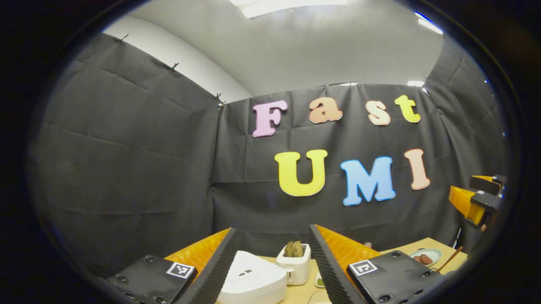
* **the spot at pixel (227,56)-the spot at pixel (382,61) closer to camera:** the spot at pixel (382,61)
* **the spot at pixel (248,258)-the spot at pixel (177,77) closer to camera:** the spot at pixel (248,258)
* **the spot at pixel (363,93) z-depth:** 40.0 inches
* **distance from camera to the spot at pixel (273,130):** 46.9 inches
